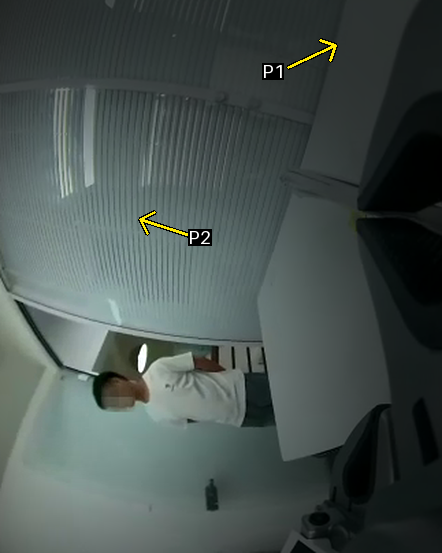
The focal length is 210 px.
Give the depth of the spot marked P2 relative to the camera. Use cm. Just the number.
70.1
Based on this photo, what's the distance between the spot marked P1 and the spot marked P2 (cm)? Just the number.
82.8
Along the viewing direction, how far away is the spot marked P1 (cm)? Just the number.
26.5
